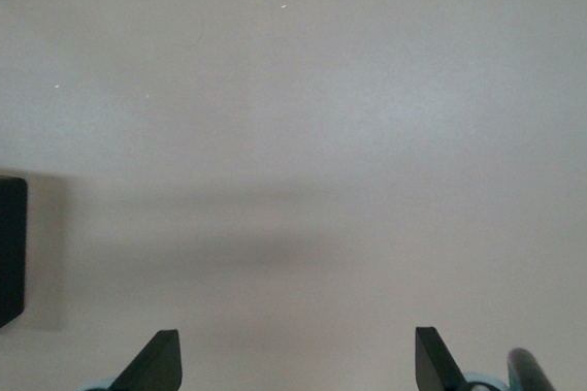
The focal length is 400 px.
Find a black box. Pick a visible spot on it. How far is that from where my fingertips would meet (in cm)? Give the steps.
Where the fingertips would meet: at (298, 334), depth ≈ 16.4 cm
Black box: at (8, 190), depth ≈ 56.9 cm
Ahead = object depth - fingertip depth = 56.9 - 16.4 = 40.5 cm
Right of the fingertips ≈ -44.3 cm
Down from the fingertips ≈ -5.8 cm
Total distance = √(ahead² + right² + down²) = √(40.5² + (-44.3)² + (-5.8)²) = 60.3 cm
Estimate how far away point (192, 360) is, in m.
0.641
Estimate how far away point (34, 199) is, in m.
0.618
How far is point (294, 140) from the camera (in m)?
0.594
